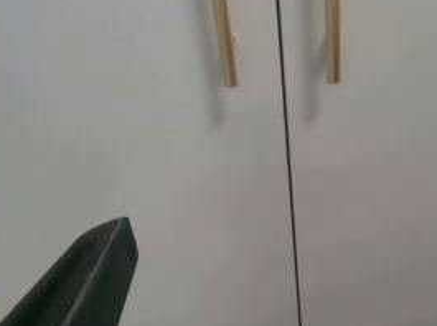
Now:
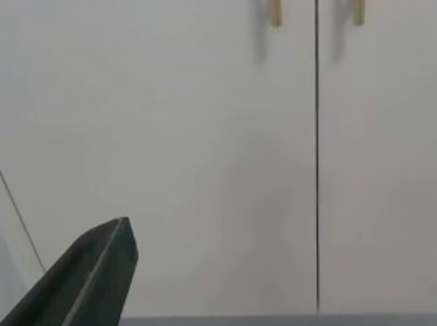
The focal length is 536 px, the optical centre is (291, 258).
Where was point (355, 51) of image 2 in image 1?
[332, 111]
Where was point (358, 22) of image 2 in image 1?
[333, 79]
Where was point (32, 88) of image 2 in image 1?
out of view
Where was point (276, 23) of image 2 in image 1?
[231, 85]
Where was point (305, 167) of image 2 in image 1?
[279, 238]
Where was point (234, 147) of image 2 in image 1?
[193, 219]
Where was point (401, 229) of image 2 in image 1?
[396, 300]
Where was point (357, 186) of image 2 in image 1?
[341, 258]
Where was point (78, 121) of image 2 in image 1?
[3, 195]
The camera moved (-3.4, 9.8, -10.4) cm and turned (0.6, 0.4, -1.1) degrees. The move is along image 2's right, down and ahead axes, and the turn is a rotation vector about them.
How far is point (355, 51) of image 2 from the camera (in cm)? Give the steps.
Same point in image 1: (332, 111)
Lens distortion: small
Corrected for the turn = (332, 111) rotated by (-0.6, -0.4, 1.1) degrees = (331, 118)
Parallax in y = 118 - 51 = 67 px
Pixels from centre = 118 - 258 = -140 px
Depth = (focal length * move down - pixels from centre * move ahead) / parallax = (536 * 9.8 - (-140) * (-10.4)) / 67 = (5252.8 - 1456) / 67 = 3796.8 / 67 = 56.7 cm
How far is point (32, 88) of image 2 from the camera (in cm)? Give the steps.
Same point in image 1: out of view, so can't triangulate
Depth by eye ~ 58.7 cm
